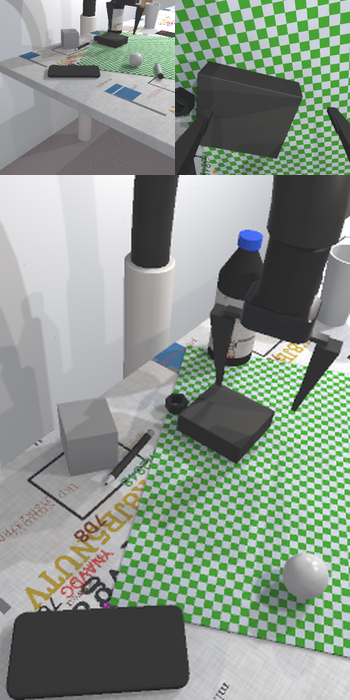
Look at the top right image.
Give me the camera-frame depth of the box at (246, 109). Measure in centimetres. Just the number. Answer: 15.1
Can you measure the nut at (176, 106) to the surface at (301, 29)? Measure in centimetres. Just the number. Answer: 14.8
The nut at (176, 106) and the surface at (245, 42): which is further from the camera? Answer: nut at (176, 106)
